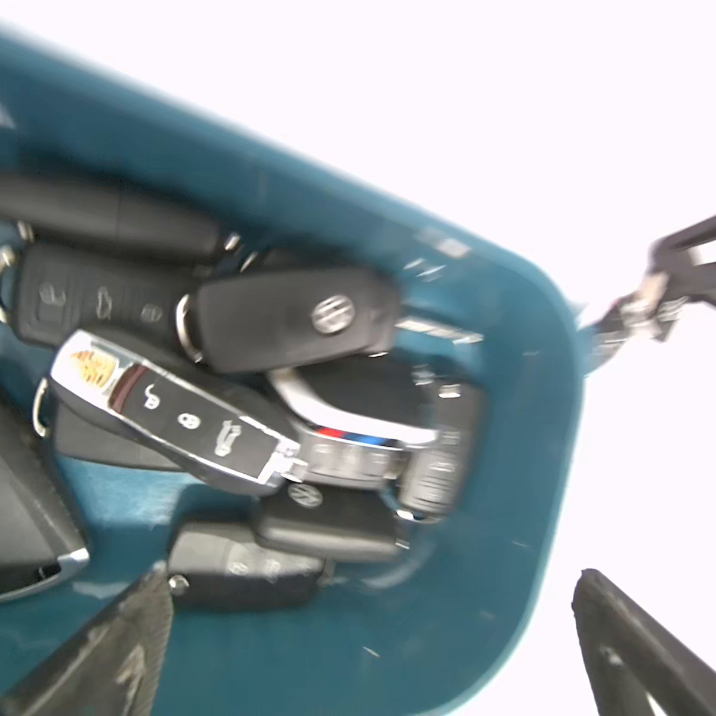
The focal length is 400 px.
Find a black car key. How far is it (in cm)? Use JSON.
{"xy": [226, 575], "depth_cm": 15.5}
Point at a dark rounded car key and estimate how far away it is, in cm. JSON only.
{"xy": [262, 321], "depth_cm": 13.4}
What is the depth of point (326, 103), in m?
0.17
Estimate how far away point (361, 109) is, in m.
0.17
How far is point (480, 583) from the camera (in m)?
0.18
